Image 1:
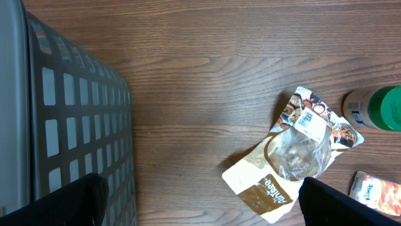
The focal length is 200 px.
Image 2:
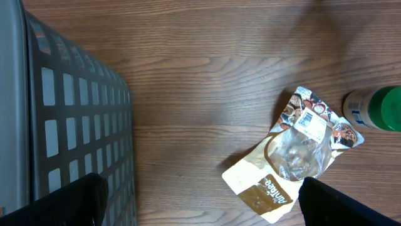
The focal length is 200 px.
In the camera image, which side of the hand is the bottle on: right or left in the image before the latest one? Right
